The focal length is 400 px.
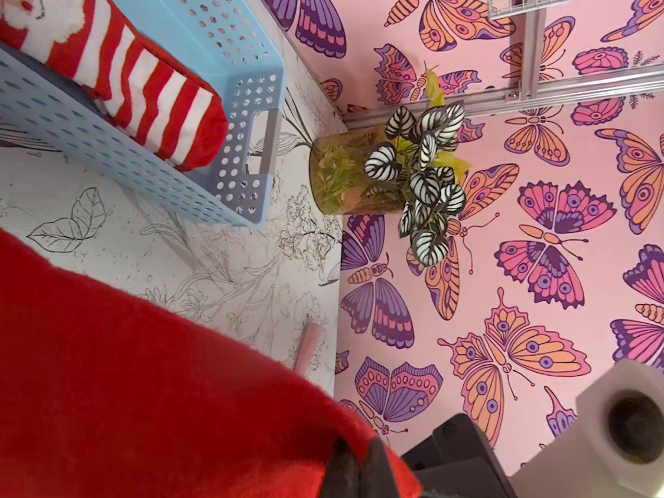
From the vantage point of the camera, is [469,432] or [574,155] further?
[574,155]

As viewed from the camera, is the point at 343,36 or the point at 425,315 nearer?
the point at 343,36

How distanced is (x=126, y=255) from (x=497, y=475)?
344 millimetres

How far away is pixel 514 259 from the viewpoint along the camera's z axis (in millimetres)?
718

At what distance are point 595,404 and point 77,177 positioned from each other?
1.240ft

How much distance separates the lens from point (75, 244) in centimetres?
33.6

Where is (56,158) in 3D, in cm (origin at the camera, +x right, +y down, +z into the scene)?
(-21.3, -6.7, 32.4)

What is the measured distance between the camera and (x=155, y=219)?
409 mm

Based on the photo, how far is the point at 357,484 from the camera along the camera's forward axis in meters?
0.079

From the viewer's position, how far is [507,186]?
0.748m

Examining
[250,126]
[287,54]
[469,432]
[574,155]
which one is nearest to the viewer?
[469,432]

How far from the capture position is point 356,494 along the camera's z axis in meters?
0.076

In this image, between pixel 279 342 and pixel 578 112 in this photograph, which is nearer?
pixel 279 342

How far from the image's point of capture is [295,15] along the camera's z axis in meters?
0.660

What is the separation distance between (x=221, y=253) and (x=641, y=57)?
757 millimetres

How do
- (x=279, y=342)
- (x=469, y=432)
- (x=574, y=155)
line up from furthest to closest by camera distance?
(x=574, y=155)
(x=279, y=342)
(x=469, y=432)

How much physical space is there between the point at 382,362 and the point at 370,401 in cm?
7.3

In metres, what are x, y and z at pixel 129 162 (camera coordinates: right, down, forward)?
(-0.157, -0.064, 0.322)

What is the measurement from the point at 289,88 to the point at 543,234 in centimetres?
51.3

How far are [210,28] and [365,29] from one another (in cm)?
32.9

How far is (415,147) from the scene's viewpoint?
569 millimetres

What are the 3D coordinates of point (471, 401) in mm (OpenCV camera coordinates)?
(251, 255, 704)

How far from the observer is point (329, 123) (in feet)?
2.640
